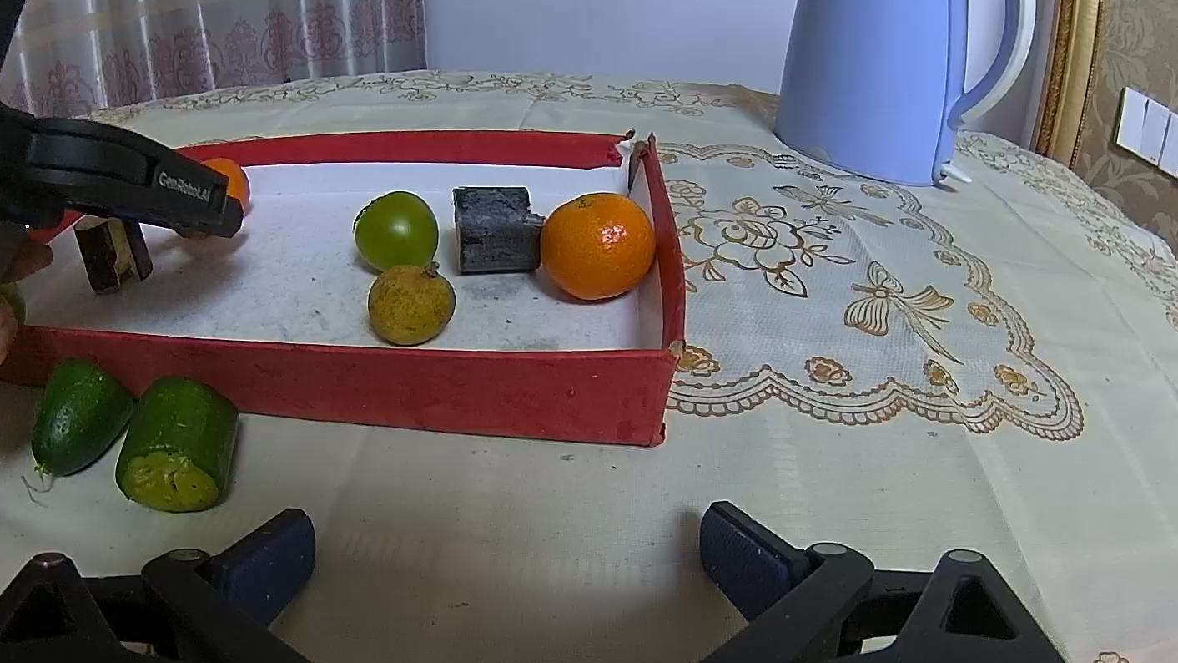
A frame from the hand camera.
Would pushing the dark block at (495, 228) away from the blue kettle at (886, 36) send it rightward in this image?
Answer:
no
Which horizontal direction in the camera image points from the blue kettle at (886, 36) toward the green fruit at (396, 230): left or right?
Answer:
left
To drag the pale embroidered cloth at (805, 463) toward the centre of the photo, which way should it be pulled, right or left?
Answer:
left
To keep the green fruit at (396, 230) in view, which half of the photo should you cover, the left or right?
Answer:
right
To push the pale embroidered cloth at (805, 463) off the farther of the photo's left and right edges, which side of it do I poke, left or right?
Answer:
right
